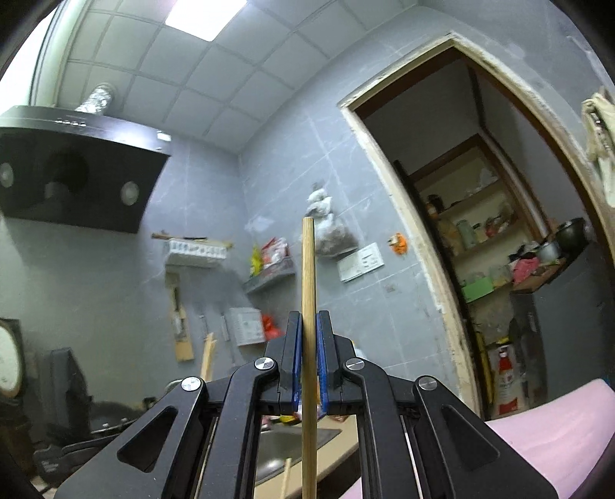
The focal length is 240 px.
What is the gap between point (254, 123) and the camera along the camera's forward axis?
1314 mm

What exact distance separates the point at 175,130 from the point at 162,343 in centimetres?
121.5

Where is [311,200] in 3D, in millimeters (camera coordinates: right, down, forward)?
(25, -218, 912)

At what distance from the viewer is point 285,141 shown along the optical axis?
1.175 meters

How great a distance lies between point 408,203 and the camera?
75.3 cm

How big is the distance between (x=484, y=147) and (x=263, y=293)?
81.75 inches

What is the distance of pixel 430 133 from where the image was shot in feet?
5.195

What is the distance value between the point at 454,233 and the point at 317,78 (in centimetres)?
156.8

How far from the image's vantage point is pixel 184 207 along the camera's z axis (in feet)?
3.353

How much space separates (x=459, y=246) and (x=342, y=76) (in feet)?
5.043

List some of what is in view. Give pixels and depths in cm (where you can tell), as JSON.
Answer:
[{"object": "single thicker wooden chopstick", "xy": [308, 269], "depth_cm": 12.6}, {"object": "range hood", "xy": [69, 184]}, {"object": "pink table", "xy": [557, 422]}]

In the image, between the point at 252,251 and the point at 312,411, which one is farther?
the point at 252,251

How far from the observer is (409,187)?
149.3 centimetres

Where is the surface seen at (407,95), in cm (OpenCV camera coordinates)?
(67.9, -106.8, 119.0)

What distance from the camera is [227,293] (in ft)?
3.322

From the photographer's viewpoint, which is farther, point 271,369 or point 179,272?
point 179,272

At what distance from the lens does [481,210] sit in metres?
1.565

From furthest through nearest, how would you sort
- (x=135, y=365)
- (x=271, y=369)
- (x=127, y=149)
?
(x=135, y=365), (x=127, y=149), (x=271, y=369)
